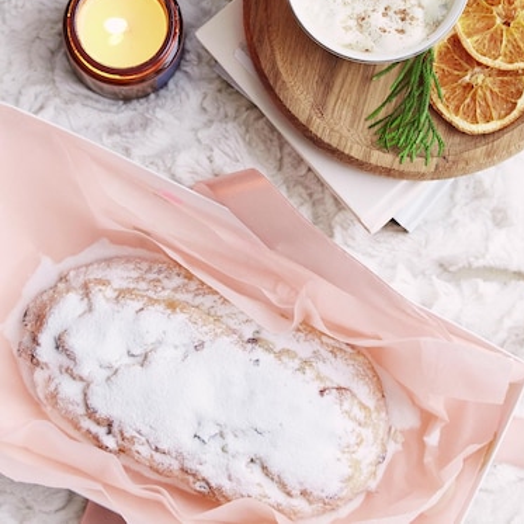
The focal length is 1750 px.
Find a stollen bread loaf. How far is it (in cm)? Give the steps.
Pixel: (204, 388)
Opposite edges: (24, 315), (381, 461)
Apparent size = sqrt((381 - 24)**2 + (461 - 315)**2) = 386 px
Physical size ~ 23.3 cm
Depth = focal length * physical size / apparent size = 1750 * 23.3 / 386 = 105.6 cm
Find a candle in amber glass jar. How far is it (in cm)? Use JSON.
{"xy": [122, 33], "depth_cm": 112.4}
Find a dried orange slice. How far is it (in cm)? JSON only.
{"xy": [512, 13], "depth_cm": 106.4}
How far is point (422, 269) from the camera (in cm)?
114.1
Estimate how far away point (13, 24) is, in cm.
114.1
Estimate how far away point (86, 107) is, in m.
1.13
